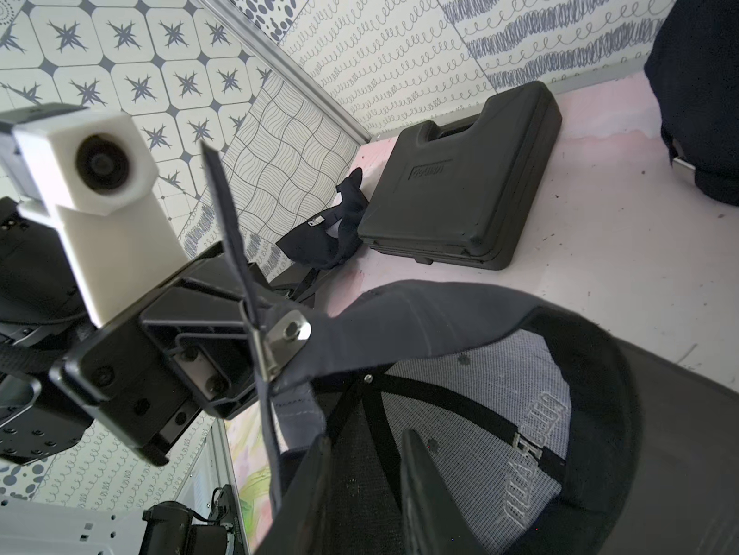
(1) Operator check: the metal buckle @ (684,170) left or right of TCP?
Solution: right
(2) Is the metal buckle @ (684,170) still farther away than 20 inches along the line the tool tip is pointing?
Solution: no
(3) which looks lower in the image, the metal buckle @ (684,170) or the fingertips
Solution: the fingertips
